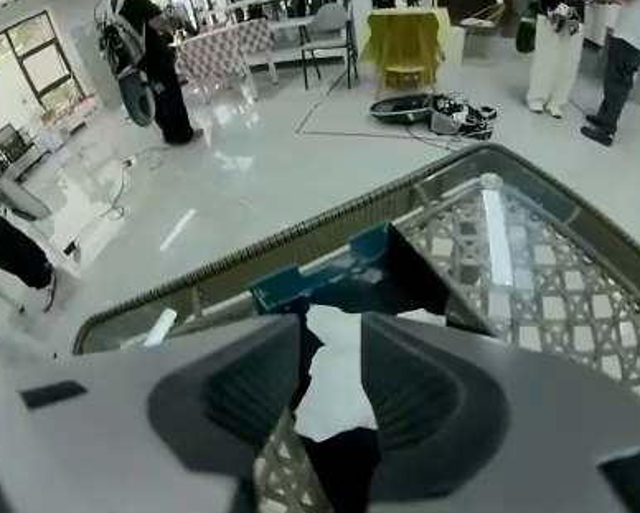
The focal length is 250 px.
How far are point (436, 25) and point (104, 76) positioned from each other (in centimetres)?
553.3

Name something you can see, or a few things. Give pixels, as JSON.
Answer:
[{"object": "box", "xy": [343, 277]}]

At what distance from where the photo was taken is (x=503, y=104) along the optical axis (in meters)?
1.47

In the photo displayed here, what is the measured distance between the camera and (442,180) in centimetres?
30.7

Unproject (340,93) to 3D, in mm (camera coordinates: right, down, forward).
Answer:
(189, -1479, 1948)

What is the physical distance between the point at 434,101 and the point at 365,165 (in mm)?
744

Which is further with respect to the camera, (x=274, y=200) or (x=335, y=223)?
(x=274, y=200)

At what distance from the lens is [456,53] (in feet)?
6.75

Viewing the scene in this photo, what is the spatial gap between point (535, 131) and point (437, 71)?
53.12 inches

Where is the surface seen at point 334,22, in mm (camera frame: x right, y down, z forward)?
(128, -2220, 1721)

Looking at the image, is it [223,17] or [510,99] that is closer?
[510,99]

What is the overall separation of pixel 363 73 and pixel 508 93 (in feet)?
4.92

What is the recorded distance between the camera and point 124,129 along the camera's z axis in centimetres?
252.2

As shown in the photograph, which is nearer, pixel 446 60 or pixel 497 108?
pixel 497 108

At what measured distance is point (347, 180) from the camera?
1278mm

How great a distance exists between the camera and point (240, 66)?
185.8 centimetres

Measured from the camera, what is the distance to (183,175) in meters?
1.58

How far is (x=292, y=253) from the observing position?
290 mm
